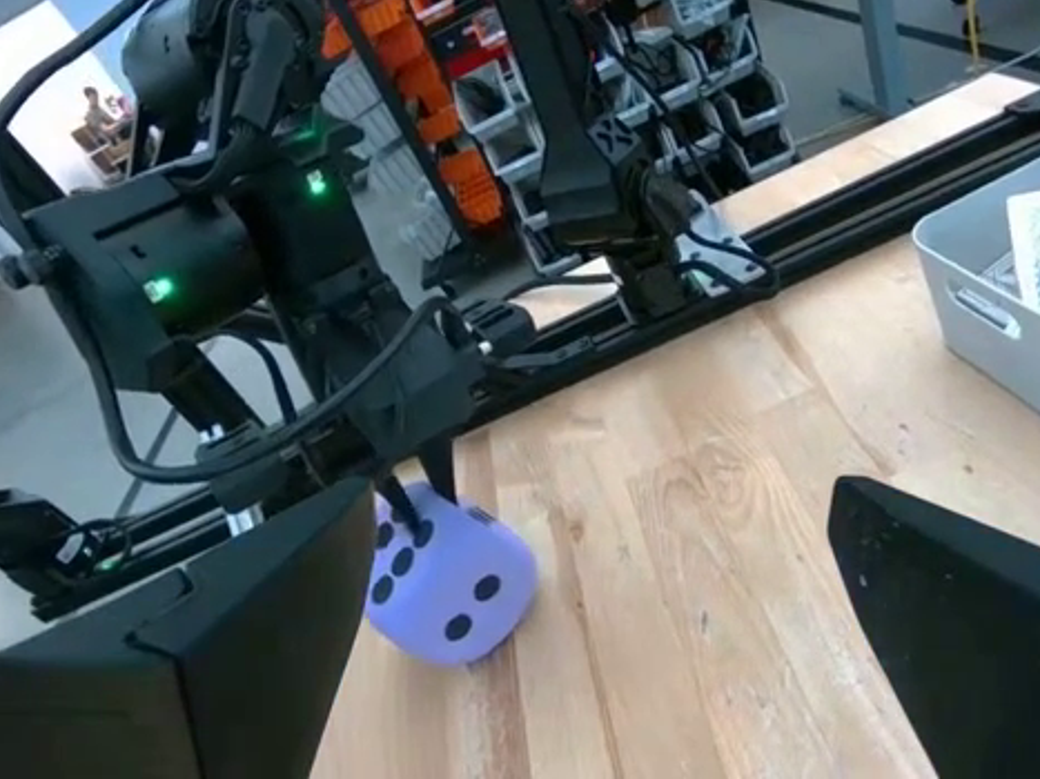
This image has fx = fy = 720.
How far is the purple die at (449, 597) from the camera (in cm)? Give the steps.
Physical span ≈ 9.4 cm
Edge pixels: (443, 664), (460, 503)
Span in the image = √((460 - 443)² + (664 - 503)²) = 162 px
Depth = focal length · physical span / span in the image = 720 · 9.4 / 162 = 41.8 cm
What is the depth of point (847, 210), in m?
0.594
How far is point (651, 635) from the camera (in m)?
0.392
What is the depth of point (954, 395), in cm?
42.5
